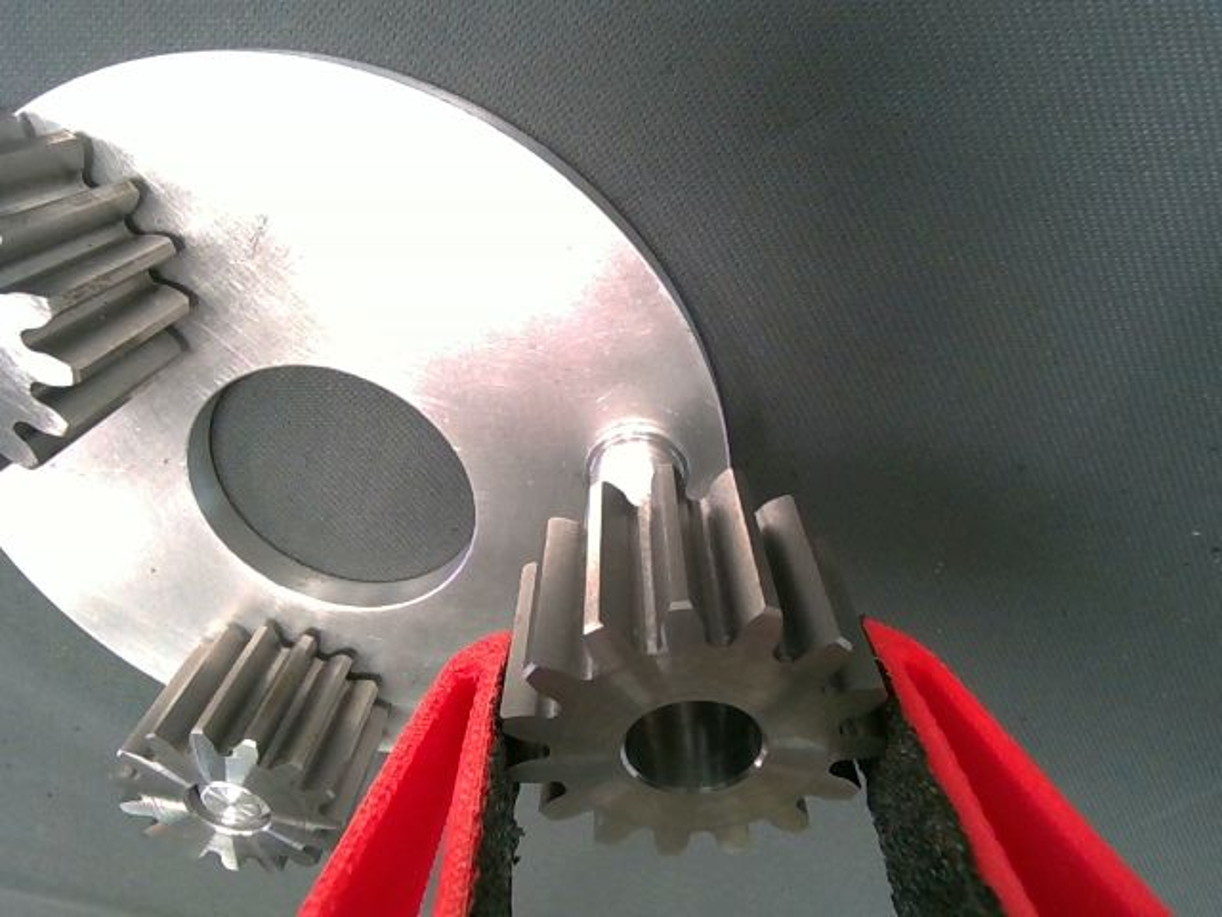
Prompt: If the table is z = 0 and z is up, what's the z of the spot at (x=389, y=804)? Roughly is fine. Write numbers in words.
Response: seven centimetres

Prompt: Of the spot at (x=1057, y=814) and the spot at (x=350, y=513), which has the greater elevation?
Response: the spot at (x=1057, y=814)

